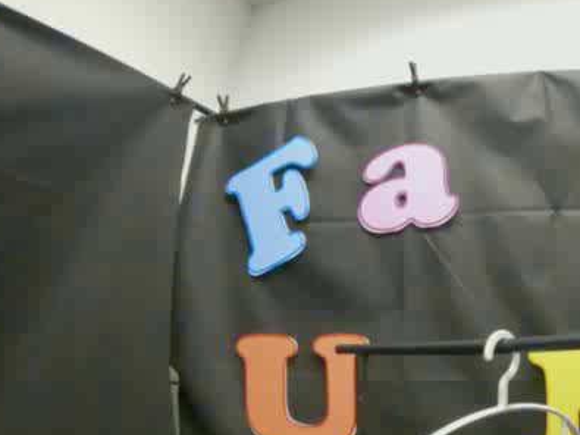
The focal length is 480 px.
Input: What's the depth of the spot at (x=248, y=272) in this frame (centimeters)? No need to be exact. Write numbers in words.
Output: one hundred five centimetres
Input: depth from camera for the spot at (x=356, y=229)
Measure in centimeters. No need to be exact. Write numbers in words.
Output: ninety-seven centimetres
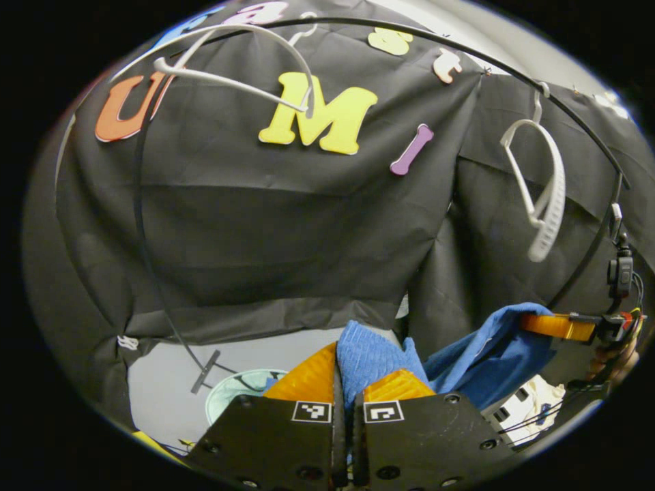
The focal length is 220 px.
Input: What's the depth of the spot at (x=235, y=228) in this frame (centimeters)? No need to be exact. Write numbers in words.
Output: sixty-five centimetres
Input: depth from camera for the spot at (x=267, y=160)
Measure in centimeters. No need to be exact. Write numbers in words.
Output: fifty-six centimetres
